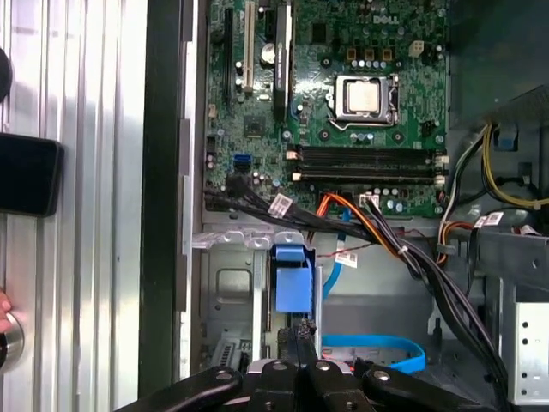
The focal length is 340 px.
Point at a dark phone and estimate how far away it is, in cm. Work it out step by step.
Pixel: (31, 160)
Edge pixels: (23, 213), (32, 138)
Size in pixels = √((32 - 23)² + (213 - 138)²) = 76 px
Physical size ≈ 7.8 cm
Distance from the camera = focal length × physical size / size in pixels = 340 × 7.8 / 76 = 34.9 cm
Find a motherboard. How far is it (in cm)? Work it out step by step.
Pixel: (327, 89)
Edge pixels: (207, 109), (446, 109)
Size in pixels = 446 - 207 = 239 px
Physical size ≈ 24.4 cm
Distance from the camera = focal length × physical size / size in pixels = 340 × 24.4 / 239 = 34.7 cm
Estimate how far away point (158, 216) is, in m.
0.18
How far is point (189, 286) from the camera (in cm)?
19.0
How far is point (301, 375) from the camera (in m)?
0.12
